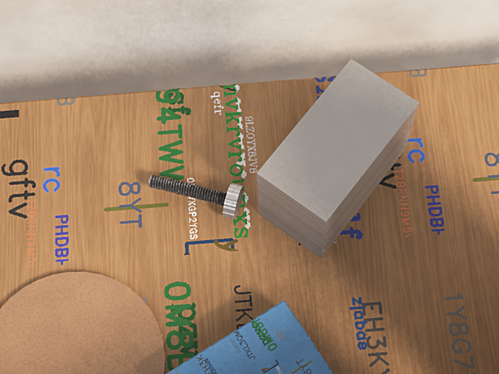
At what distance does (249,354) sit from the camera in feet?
1.58

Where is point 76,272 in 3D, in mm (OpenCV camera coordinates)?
(-95, 47, 524)

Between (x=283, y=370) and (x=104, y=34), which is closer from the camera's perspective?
(x=283, y=370)

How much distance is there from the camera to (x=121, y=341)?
0.51m

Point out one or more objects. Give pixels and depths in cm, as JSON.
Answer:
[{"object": "bolt", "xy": [203, 193], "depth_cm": 53.0}]

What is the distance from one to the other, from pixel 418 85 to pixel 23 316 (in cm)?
26.1

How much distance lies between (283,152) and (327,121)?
1.13 inches

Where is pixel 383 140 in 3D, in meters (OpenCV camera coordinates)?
(0.068, -0.024, 0.485)

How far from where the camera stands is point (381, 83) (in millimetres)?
497

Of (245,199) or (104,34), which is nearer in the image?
(245,199)

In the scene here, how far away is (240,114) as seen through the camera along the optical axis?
0.56 meters

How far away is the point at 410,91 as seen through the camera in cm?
56.3

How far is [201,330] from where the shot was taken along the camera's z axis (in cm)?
51.4

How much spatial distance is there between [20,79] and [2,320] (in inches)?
7.82

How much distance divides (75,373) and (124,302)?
0.04 meters

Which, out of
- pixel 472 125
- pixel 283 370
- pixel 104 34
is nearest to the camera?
pixel 283 370

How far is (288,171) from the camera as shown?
481 mm

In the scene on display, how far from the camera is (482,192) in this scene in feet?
1.77
